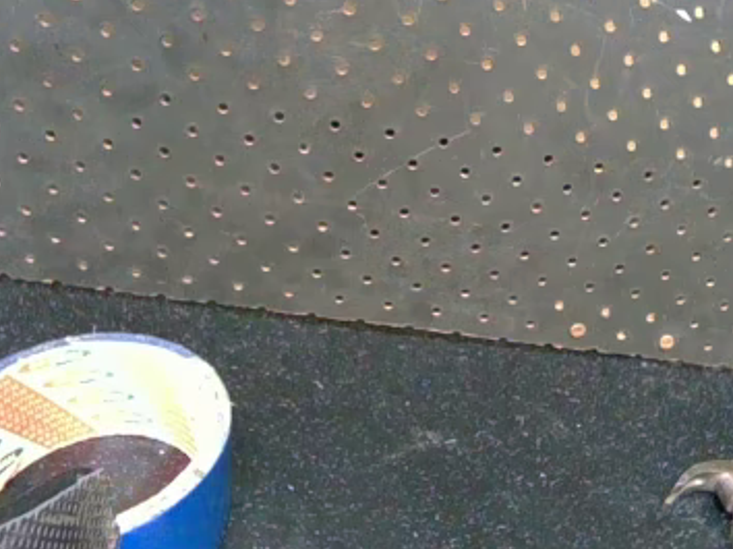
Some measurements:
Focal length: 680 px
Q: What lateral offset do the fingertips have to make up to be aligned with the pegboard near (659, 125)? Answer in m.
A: 0.107 m to the right
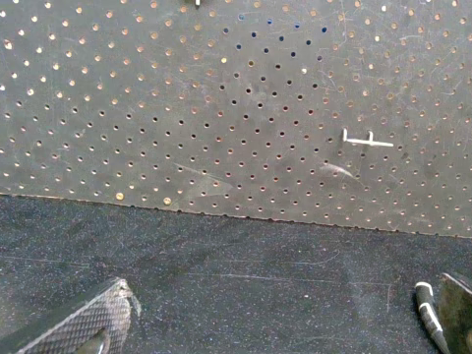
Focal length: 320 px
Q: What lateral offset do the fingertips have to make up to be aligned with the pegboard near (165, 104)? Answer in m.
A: 0.126 m to the left
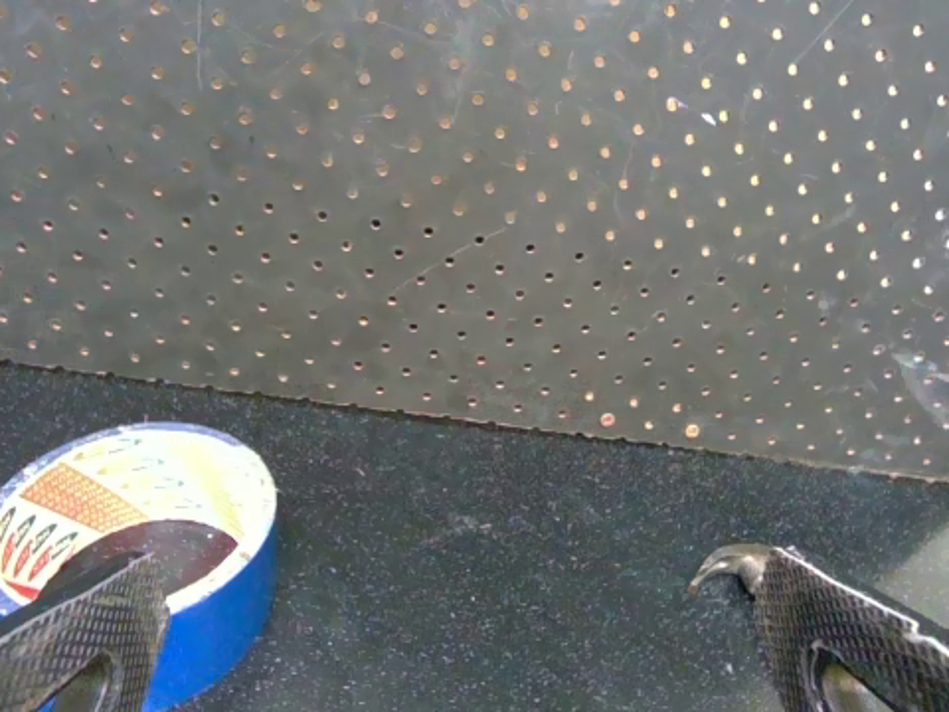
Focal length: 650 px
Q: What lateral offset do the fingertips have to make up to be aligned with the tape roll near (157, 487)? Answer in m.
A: 0.124 m to the left
